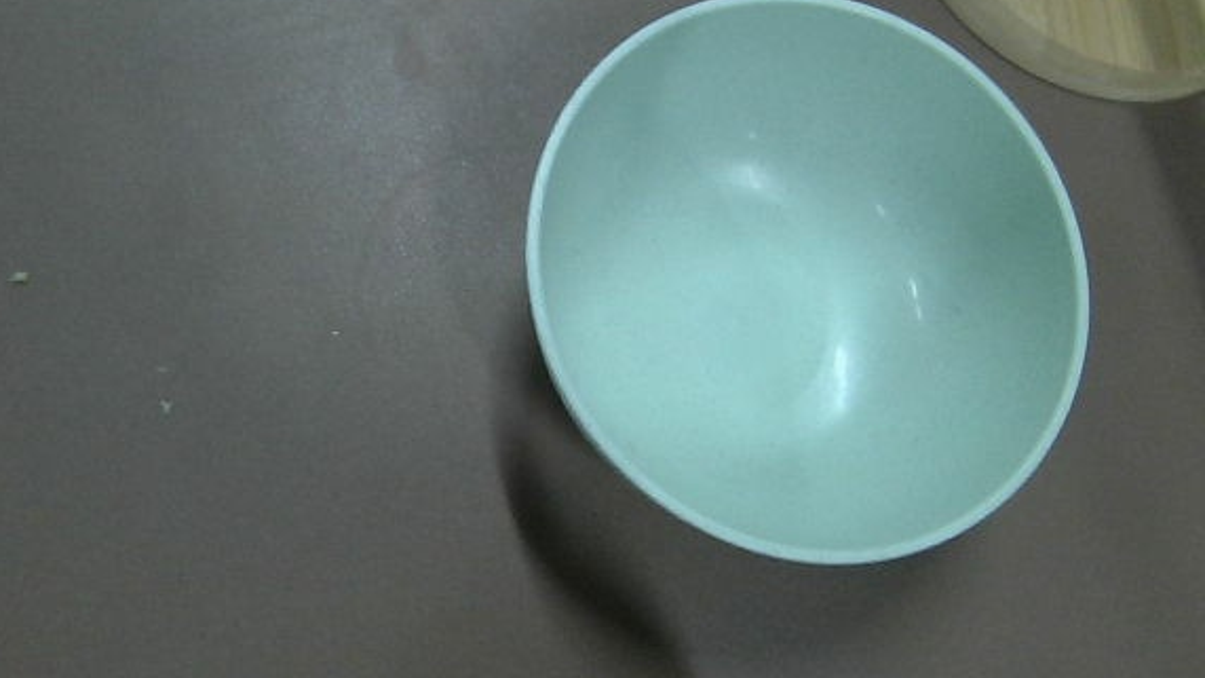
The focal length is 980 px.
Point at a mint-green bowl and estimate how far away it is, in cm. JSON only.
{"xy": [805, 252], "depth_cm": 27.9}
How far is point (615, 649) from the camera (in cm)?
25.6
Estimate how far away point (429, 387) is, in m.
0.262
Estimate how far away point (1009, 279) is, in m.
0.247
